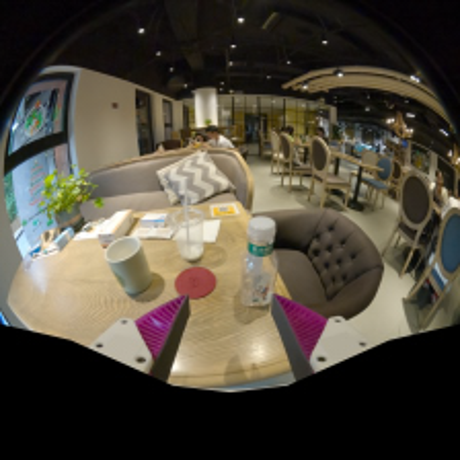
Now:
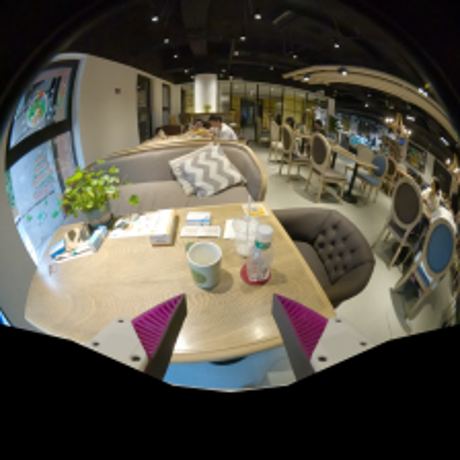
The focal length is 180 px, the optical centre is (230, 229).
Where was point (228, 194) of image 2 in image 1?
[213, 200]
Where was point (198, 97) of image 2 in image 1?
[198, 112]
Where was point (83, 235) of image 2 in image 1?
[55, 236]
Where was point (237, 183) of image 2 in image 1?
[224, 190]
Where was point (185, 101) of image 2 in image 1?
[188, 117]
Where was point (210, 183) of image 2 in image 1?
[195, 191]
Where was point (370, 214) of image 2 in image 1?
[378, 220]
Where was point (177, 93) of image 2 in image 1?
[179, 109]
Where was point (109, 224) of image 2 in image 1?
[78, 227]
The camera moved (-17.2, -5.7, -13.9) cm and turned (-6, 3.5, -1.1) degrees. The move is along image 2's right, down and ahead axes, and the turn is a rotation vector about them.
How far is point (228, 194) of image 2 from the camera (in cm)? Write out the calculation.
In image 1: (213, 200)
Lens distortion: small
Corrected for the turn = (213, 200) rotated by (6, -3.5, 1.1) degrees = (202, 180)
Parallax in x = 202 − 228 = -26 px
Pixels from centre = 202 − 230 = -28 px
Depth = (focal length × move right − pixels from centre × move ahead) ÷ parallax = (180 × (-17.2) − (-28) × (-13.9)) ÷ (-26) = (-3096 − 389.2) ÷ (-26) = -3485.2 ÷ (-26) = 134.0 cm
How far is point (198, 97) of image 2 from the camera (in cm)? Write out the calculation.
In image 1: (198, 112)
Lens distortion: too large to triangulate
Depth ≈ 391.3 cm
